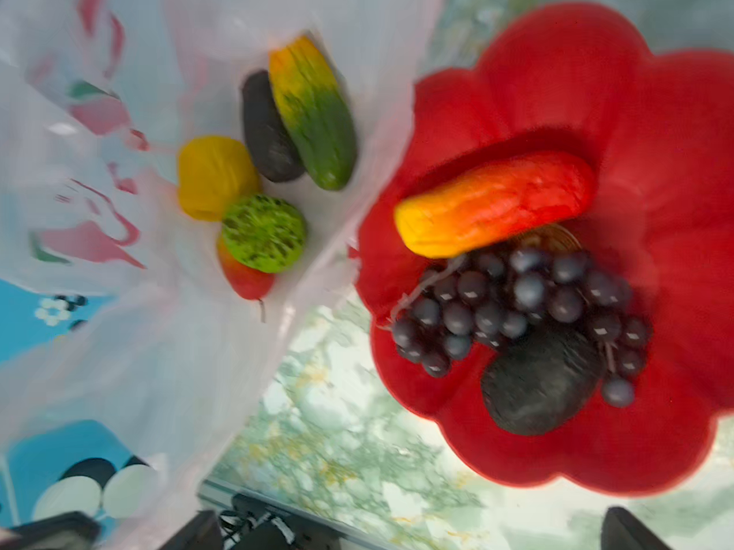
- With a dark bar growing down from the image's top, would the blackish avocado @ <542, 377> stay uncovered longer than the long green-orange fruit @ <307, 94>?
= yes
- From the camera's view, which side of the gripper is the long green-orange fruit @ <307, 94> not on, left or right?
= right
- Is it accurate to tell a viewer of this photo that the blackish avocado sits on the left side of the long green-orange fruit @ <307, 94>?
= no
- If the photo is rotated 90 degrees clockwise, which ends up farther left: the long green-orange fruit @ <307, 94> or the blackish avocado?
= the blackish avocado
